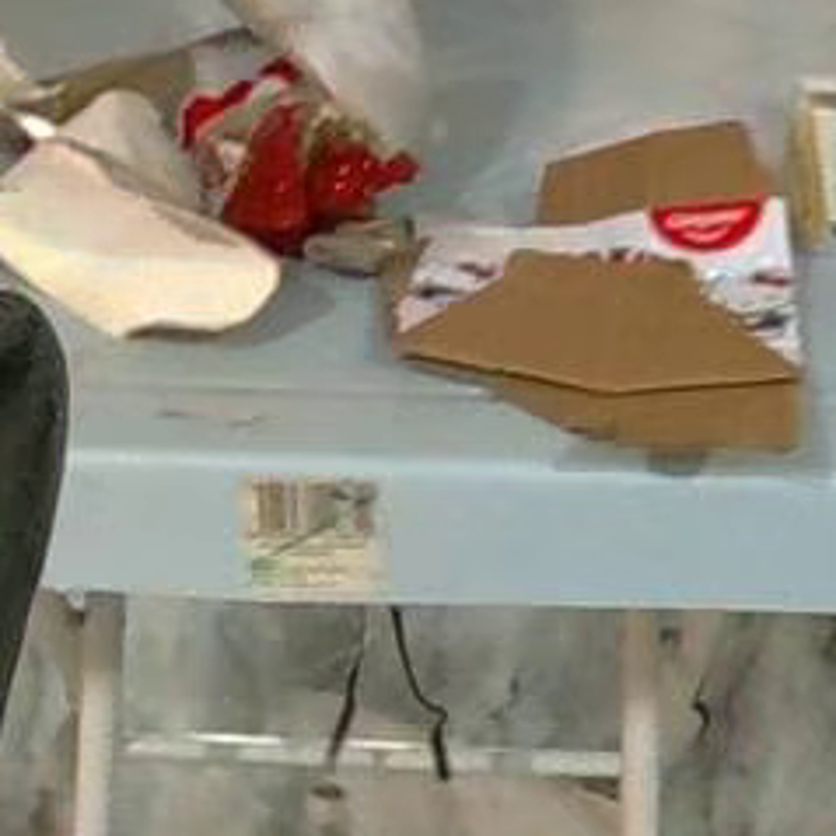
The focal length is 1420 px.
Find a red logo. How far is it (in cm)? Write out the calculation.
Location: (708, 229)
Edge pixels: (656, 230), (757, 224)
Apparent size = √((757 − 656)² + (230 − 224)²) = 101 px
Actual size ≈ 3.0 cm
Distance = focal length × actual size / apparent size = 1420 × 3.0 / 101 = 42.2 cm
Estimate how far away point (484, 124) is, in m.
0.569
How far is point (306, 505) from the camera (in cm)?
34.6
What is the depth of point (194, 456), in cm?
34.6
